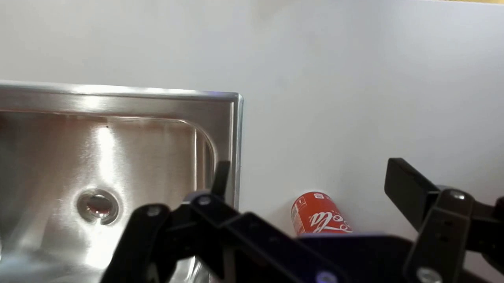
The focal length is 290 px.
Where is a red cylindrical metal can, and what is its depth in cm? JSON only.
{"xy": [315, 215], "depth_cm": 30.6}
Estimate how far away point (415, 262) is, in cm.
7.3
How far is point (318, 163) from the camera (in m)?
0.35
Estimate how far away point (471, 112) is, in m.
0.34
